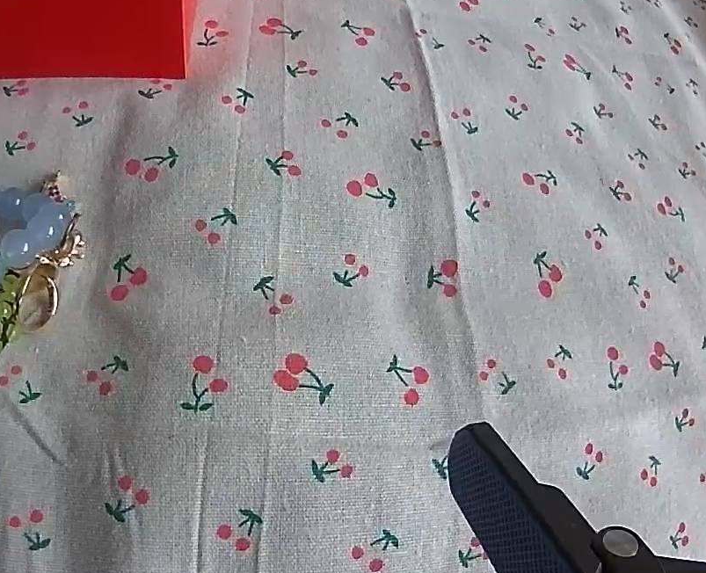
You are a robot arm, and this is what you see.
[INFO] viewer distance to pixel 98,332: 0.15 metres
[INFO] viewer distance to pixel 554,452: 0.17 metres
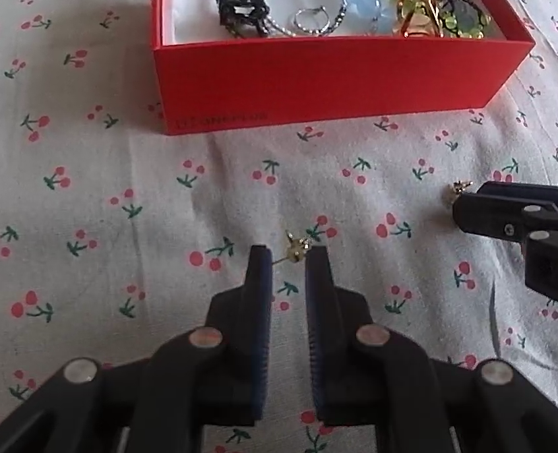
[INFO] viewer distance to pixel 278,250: 0.16 metres
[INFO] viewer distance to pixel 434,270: 0.17 metres
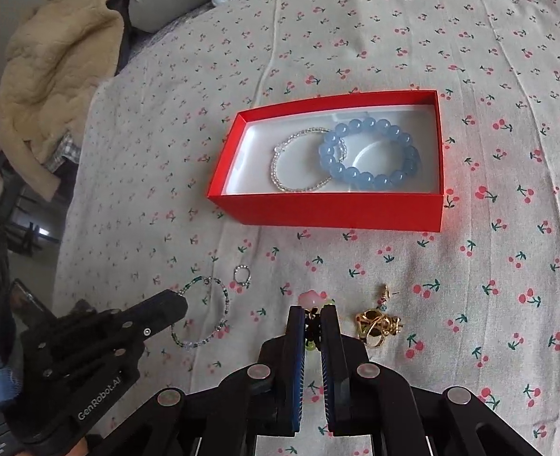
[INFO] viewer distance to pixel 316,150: 0.23 metres
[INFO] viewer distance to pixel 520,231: 0.16 metres
